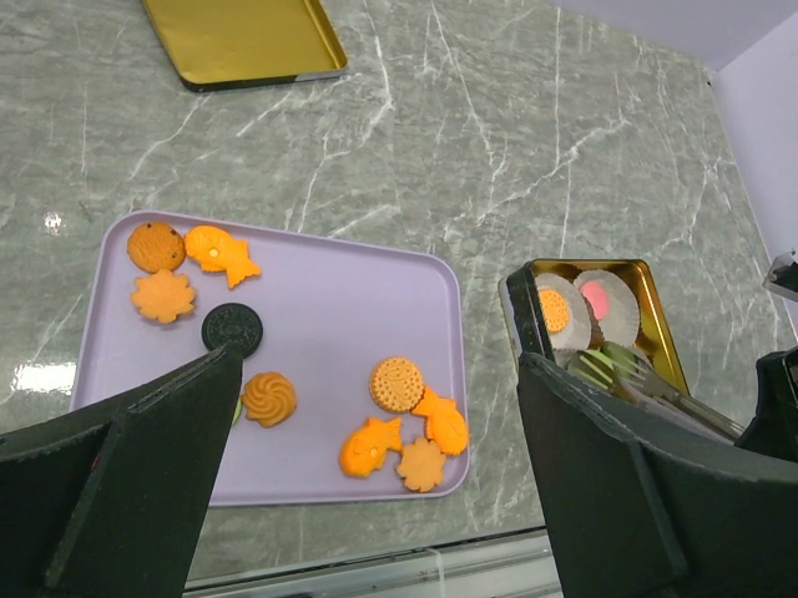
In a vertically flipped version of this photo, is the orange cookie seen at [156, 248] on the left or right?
Left.

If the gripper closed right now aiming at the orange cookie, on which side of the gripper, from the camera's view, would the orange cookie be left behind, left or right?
Left.

